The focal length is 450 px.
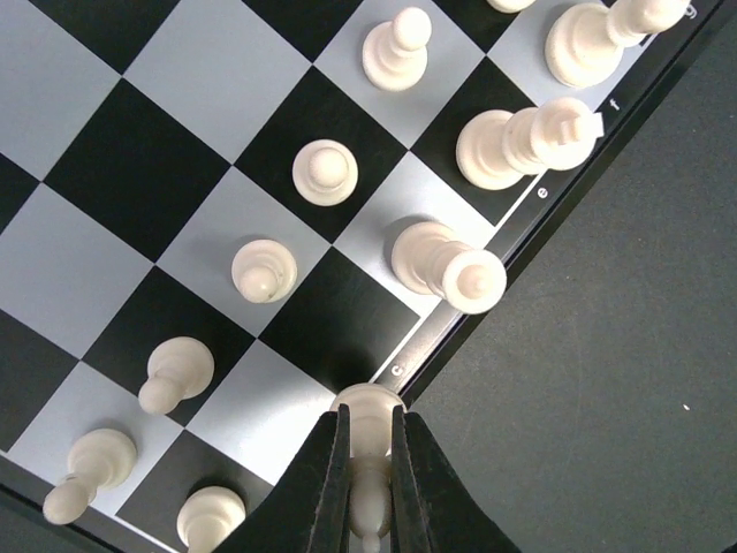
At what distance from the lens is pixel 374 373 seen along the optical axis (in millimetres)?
125

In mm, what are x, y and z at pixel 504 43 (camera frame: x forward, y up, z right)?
(115, 61, 35)

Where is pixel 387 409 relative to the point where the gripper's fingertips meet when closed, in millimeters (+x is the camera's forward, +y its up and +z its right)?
(10, 3, 4)

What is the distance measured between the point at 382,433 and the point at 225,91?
0.088m

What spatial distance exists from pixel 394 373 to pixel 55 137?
10.2 centimetres

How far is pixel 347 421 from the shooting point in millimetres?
86

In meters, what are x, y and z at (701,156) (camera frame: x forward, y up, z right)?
(0.145, 0.040, 0.108)

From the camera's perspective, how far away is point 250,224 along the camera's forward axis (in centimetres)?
11.4

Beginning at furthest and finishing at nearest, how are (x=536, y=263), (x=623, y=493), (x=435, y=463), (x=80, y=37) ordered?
(x=623, y=493)
(x=536, y=263)
(x=80, y=37)
(x=435, y=463)

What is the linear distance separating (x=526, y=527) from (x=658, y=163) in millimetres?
132

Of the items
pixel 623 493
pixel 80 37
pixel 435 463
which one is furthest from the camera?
pixel 623 493

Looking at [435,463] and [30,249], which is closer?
[435,463]

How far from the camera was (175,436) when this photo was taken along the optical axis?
4.74 inches

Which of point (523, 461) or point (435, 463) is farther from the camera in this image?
point (523, 461)

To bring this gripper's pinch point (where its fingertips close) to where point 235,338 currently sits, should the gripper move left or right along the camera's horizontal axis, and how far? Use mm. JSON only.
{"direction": "left", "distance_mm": 36}

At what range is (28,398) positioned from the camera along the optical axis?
114 millimetres

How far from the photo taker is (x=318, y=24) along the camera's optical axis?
4.26 inches

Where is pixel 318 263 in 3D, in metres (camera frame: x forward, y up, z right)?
(0.118, 0.004, -0.013)

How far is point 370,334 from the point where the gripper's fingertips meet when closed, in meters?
0.033

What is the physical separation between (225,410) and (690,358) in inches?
6.15

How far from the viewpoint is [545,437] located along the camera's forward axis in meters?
0.154

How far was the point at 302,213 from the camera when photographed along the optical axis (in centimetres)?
11.5

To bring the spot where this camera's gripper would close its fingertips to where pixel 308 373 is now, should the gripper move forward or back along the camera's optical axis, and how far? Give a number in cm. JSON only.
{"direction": "forward", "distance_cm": 2.7}

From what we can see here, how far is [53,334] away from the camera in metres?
0.112

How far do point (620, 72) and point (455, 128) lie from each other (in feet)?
0.160
